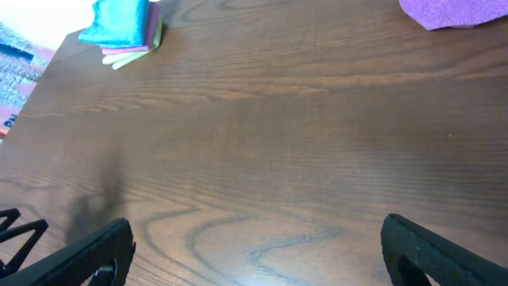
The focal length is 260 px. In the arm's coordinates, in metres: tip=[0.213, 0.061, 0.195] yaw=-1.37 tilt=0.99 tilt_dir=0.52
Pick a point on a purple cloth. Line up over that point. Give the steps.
Purple cloth: at (438, 14)
Spot straight below the gripper: (340, 263)
Error right in the picture: about 0.155 m
Error up in the picture: about 0.258 m
Picture right, in the arm's axes = (cos(yaw), sin(yaw)) = (cos(-1.37), sin(-1.37)) = (0.199, -0.980)
Picture up, in the arm's axes = (-sin(yaw), cos(yaw)) = (0.980, 0.199)
Move = error right * picture right + error up * picture up = 0.155 * (0.199, -0.980) + 0.258 * (0.980, 0.199) = (0.284, -0.101) m
New position = tip + move = (0.213, 0.061) + (0.284, -0.101) = (0.497, -0.040) m
Distance to move = sqrt(0.284^2 + (-0.101)^2) = 0.301 m
Lined up before the move (within 0.02 m)? 0.301 >= 0.02, so no
